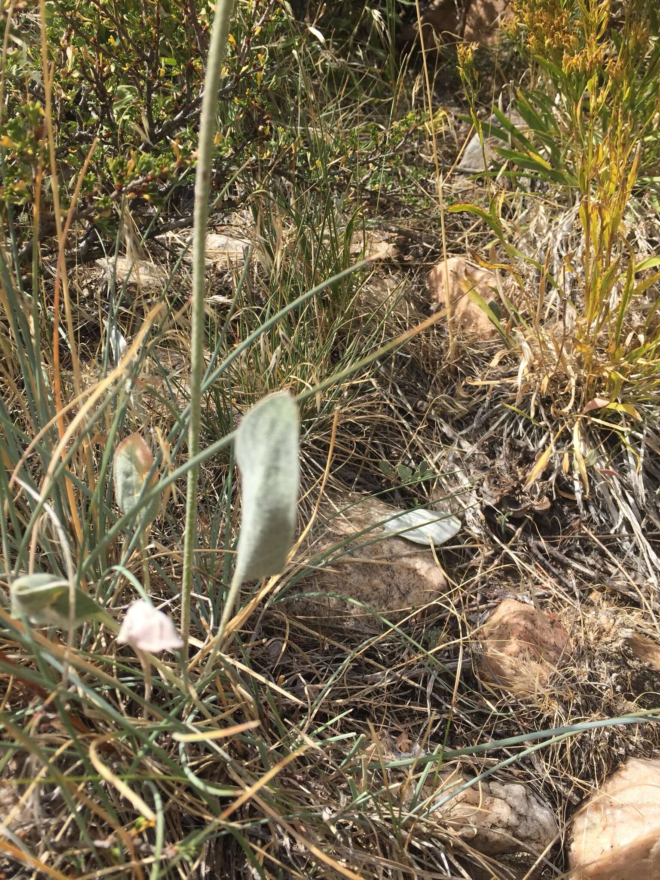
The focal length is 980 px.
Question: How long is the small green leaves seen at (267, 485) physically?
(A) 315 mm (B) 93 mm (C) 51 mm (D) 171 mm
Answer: (C)

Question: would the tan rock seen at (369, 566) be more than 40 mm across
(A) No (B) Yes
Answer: (B)

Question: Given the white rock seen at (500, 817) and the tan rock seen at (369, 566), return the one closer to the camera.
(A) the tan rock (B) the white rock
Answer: (B)

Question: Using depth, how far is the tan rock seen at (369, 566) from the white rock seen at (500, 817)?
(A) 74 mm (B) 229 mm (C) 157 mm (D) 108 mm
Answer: (C)

